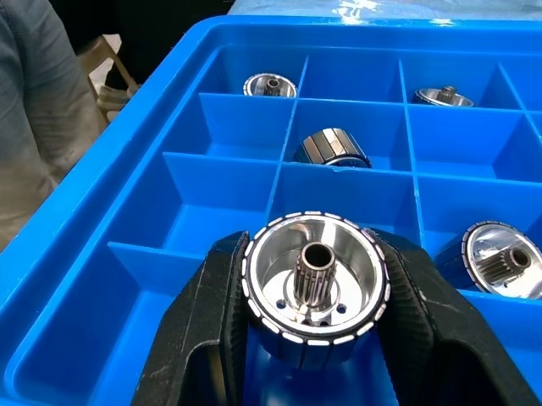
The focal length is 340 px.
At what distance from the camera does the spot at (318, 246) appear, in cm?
About 7.9 centimeters.
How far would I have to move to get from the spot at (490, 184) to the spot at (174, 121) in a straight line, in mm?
Just about 139 millimeters.
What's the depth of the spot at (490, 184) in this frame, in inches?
Roughly 5.1 inches.
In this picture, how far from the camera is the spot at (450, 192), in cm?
I'd say 13.5 centimeters.
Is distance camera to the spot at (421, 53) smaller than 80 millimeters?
No
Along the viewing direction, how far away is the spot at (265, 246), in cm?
It's roughly 8.4 centimeters from the lens.
